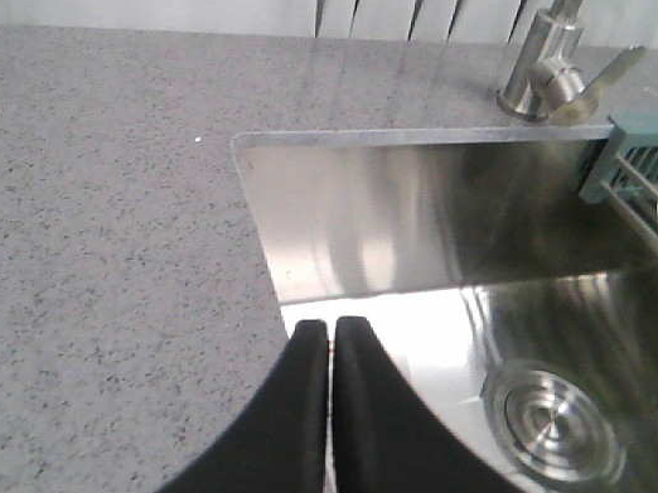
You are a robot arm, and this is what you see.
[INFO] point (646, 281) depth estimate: 69.9 cm
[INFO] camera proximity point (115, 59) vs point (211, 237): point (211, 237)
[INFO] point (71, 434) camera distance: 29.0 cm
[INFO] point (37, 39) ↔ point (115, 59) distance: 7.5 cm
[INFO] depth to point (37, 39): 55.6 cm
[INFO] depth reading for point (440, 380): 61.0 cm
